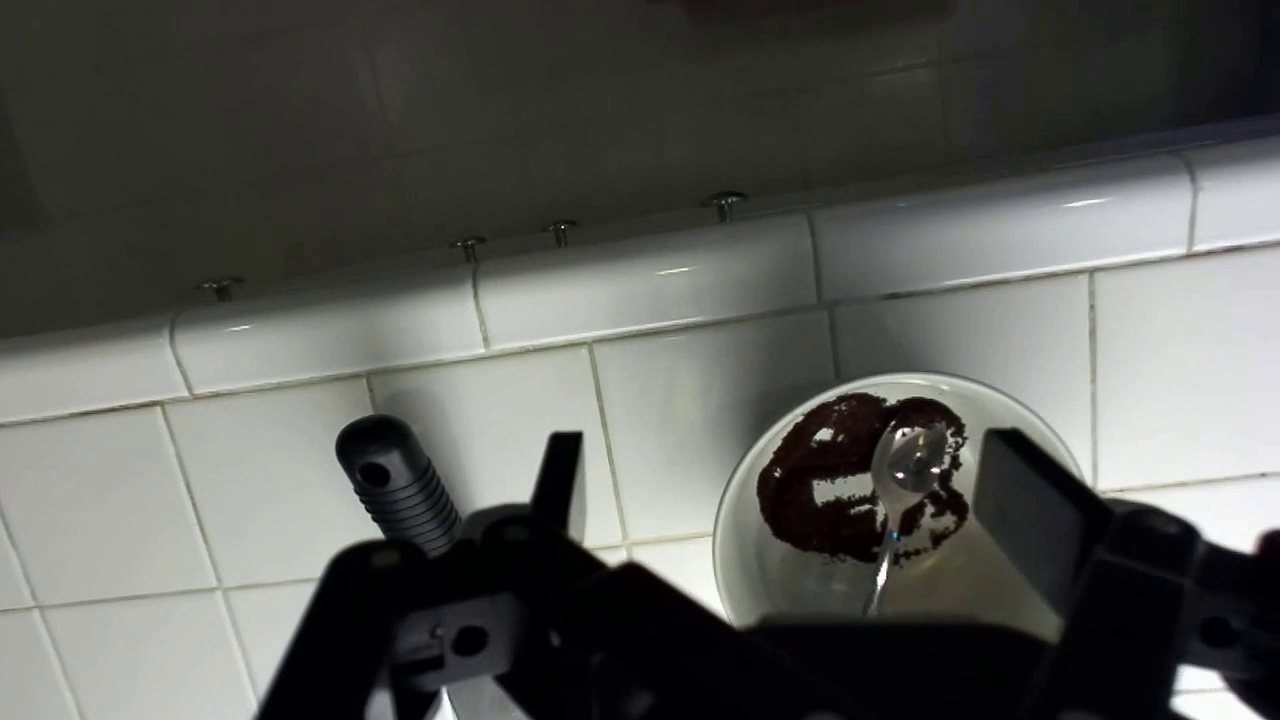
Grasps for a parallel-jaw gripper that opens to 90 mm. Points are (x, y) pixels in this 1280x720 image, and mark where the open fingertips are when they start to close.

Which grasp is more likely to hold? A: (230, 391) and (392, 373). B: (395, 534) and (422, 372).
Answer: B

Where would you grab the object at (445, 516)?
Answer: [[333, 480], [486, 449]]

